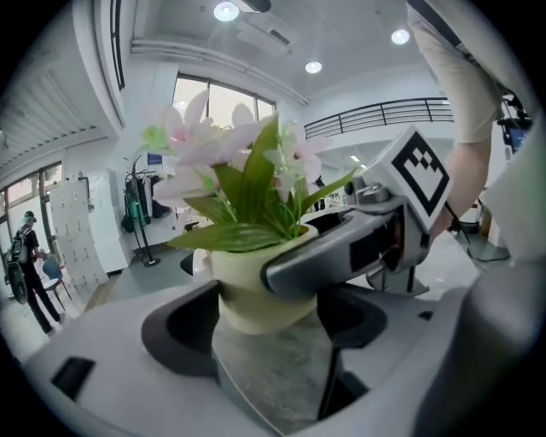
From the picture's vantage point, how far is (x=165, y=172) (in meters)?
1.95

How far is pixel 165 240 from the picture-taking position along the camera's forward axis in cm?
215.8

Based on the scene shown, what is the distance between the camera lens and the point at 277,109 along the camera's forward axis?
12.513 feet
